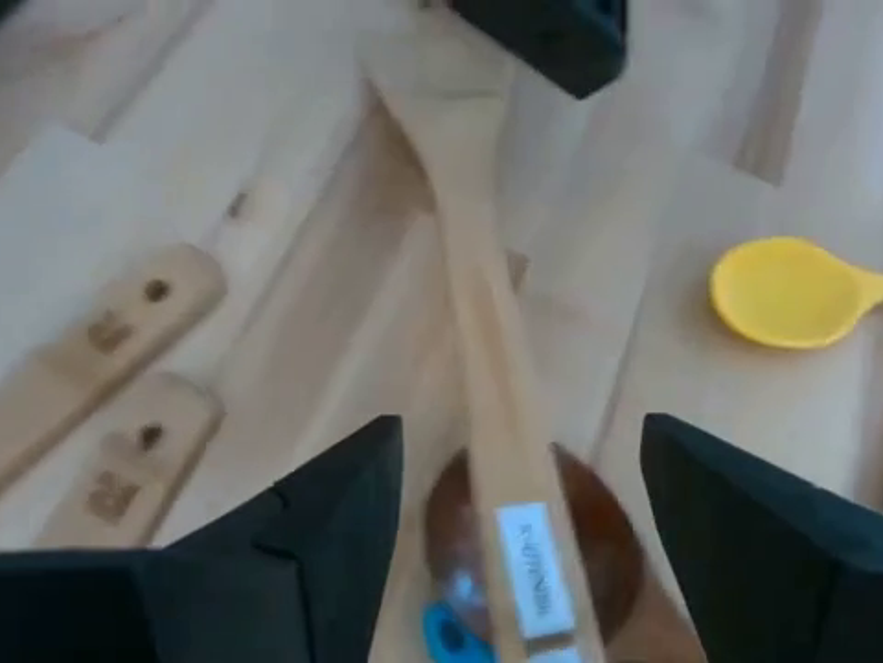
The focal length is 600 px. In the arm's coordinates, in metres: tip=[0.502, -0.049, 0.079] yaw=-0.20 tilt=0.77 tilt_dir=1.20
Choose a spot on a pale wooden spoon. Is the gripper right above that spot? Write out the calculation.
Pale wooden spoon: at (471, 315)
Where the gripper would land: (474, 495)
Gap right in the image: about 0.001 m
Gap up in the image: about 0.060 m
Image right, in the arm's axes = (cos(yaw), sin(yaw)) = (cos(-0.20), sin(-0.20)) = (0.980, -0.199)
Image up, in the arm's axes = (-sin(yaw), cos(yaw)) = (0.199, 0.980)
Move = gap right * image right + gap up * image up = 0.001 * (0.980, -0.199) + 0.060 * (0.199, 0.980) = (0.013, 0.059) m
Target = tip + move = (0.502, -0.049) + (0.013, 0.059) = (0.515, 0.010) m
Distance to move = sqrt(0.013^2 + 0.059^2) = 0.060 m
Lined up (within 0.02 m)? 0.060 >= 0.02, so no
